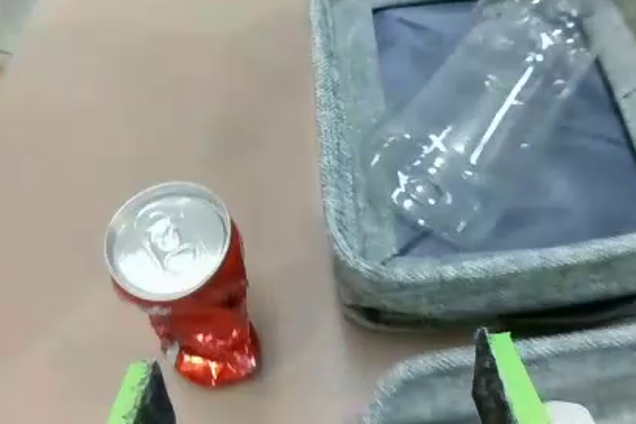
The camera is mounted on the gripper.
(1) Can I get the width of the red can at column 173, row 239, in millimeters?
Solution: 43 millimeters
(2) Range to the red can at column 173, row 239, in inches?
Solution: 8 inches
